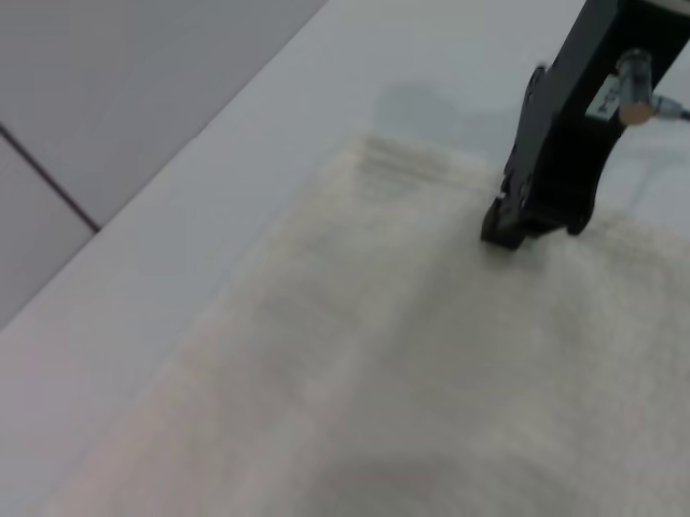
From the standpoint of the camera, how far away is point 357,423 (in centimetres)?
31.2

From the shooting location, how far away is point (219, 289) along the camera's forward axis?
1.262ft

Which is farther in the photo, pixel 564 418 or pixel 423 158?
pixel 423 158

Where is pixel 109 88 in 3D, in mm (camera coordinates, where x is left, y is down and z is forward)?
(140, -106, 407)

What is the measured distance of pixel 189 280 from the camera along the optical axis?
0.40 metres

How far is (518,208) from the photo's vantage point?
0.27 meters

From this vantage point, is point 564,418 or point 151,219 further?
point 151,219

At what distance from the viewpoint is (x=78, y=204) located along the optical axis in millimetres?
418

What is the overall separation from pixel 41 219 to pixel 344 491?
0.810ft

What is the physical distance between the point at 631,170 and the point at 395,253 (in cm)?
13.2

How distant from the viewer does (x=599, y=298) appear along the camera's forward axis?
31.5cm

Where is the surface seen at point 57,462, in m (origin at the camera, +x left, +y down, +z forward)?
(0.146, 0.105, 0.346)

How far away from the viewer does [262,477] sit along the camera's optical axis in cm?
30.9

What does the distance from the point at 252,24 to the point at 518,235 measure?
0.27m

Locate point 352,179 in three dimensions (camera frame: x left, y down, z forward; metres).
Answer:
(-0.009, -0.051, 0.405)

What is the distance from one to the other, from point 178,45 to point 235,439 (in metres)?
0.26

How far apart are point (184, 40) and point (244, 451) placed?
0.895ft

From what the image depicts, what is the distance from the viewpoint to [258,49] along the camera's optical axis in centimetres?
49.1

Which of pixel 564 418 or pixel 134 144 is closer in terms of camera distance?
pixel 564 418

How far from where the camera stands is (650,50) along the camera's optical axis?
21.0 cm

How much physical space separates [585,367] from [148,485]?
21.5 cm
